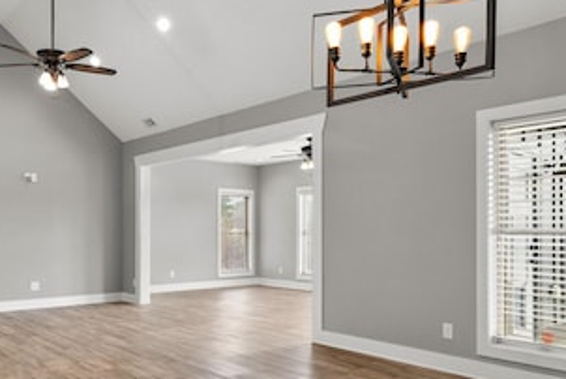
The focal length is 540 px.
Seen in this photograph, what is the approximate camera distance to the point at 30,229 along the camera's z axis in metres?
7.83

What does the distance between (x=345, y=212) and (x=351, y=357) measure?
1447 mm

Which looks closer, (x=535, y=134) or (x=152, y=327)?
(x=535, y=134)

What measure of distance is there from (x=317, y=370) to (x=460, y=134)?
2361mm

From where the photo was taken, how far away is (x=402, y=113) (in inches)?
208

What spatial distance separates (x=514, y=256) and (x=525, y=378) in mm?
962

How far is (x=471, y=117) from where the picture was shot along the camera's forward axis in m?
4.83

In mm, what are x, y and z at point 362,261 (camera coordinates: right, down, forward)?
(756, 737, 5487)

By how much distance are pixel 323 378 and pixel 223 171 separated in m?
7.56

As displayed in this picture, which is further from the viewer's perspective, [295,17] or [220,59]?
[220,59]

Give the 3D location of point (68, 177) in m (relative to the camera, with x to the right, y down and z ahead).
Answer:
(-3.44, -0.18, 8.31)

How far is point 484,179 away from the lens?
15.5 feet

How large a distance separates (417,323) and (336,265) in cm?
104

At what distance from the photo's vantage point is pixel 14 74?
25.6ft

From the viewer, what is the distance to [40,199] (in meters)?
7.97

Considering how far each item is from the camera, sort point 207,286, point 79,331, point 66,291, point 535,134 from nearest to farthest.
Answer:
point 535,134 < point 79,331 < point 66,291 < point 207,286

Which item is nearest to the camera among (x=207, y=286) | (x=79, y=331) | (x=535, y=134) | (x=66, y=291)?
(x=535, y=134)

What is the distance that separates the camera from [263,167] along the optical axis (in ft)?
40.3

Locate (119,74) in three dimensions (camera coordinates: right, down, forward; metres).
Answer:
(-2.27, -1.55, 7.33)

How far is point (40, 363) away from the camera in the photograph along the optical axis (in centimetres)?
466

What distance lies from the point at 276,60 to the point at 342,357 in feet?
10.2

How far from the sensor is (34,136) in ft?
26.1

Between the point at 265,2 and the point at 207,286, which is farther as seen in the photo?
the point at 207,286
